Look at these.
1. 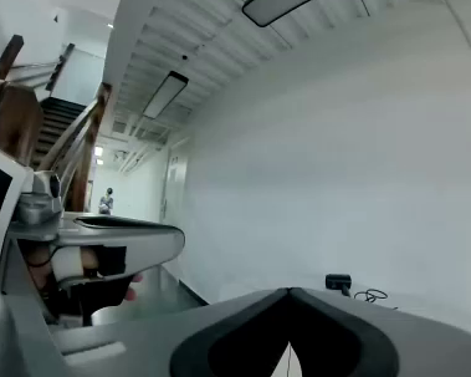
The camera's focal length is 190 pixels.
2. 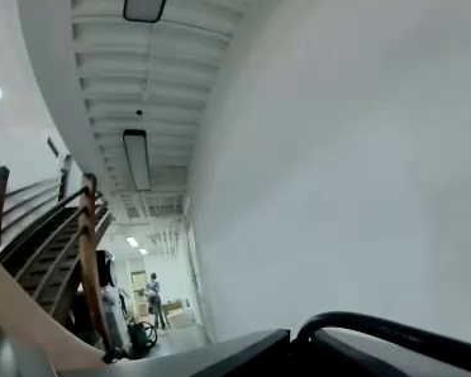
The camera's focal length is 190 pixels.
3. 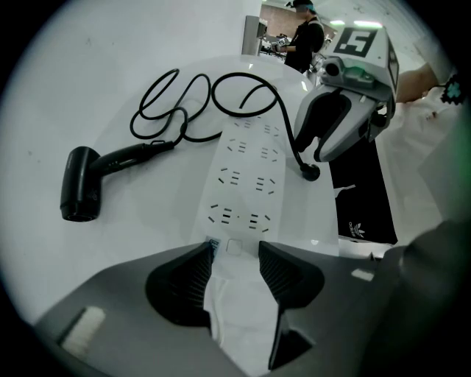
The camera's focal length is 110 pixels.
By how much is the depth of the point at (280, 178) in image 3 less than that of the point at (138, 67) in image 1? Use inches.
81.3 inches
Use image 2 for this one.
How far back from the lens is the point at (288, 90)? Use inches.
about 24.4 inches
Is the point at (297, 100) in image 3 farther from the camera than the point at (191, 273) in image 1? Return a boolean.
false
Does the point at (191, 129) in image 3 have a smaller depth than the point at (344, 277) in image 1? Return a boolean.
true
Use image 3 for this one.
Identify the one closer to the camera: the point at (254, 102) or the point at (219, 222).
the point at (219, 222)
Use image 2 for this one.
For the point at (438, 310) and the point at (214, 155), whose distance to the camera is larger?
the point at (214, 155)
